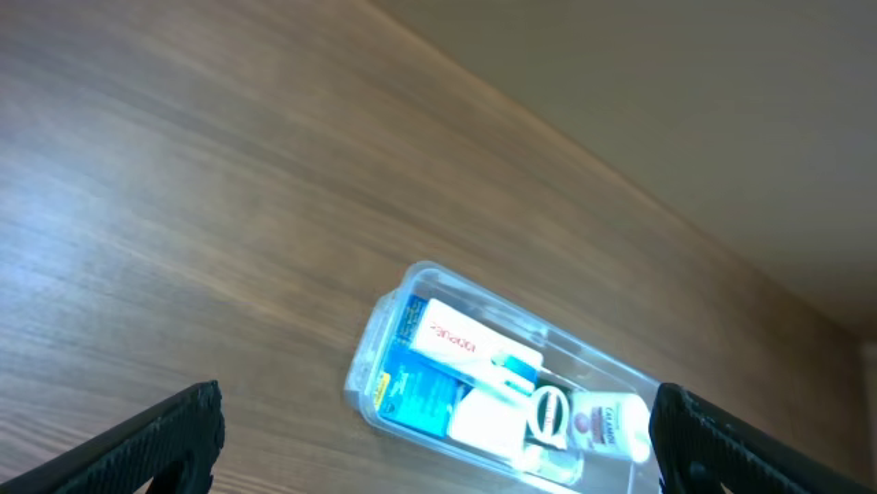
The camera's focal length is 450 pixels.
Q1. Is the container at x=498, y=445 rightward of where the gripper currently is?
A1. yes

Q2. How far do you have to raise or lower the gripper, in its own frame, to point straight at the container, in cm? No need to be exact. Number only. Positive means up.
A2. -27

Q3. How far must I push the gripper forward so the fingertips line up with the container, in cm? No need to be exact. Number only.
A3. 22

